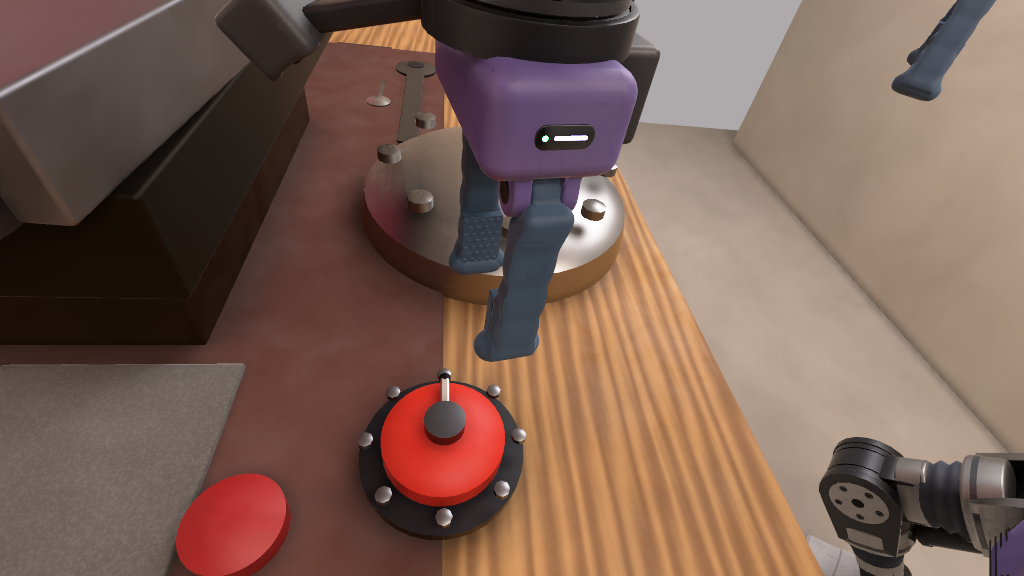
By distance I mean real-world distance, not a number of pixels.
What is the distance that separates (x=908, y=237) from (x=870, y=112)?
1.743 ft

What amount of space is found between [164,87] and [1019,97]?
2.054 metres

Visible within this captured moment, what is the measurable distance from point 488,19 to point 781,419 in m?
1.522

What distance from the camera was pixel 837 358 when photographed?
155.4 cm

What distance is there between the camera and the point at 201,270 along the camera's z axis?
0.644 feet

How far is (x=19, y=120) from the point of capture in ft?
0.389

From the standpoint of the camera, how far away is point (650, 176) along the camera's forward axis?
7.512 feet

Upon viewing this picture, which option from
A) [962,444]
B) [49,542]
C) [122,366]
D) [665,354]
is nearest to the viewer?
[49,542]

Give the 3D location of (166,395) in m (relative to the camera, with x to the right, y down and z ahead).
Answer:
(-0.244, 0.076, 0.329)

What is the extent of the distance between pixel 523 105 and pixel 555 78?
1.2cm

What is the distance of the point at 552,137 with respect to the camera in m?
0.136

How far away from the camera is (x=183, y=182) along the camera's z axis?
0.593 feet

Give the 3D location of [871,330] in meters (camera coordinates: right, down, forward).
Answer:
(1.296, 0.153, 1.678)

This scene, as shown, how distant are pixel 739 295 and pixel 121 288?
1.836 metres

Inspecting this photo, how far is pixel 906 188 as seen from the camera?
1679 millimetres

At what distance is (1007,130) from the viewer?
138.4 cm

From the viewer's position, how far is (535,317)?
20.0cm

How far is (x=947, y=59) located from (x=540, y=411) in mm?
400

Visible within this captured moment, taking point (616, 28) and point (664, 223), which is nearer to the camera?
point (616, 28)

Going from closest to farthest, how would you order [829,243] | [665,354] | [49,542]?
[49,542], [665,354], [829,243]

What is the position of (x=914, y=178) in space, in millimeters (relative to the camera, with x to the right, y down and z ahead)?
(1428, -388, 1651)

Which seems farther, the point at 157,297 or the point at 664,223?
the point at 664,223

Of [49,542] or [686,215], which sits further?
[686,215]
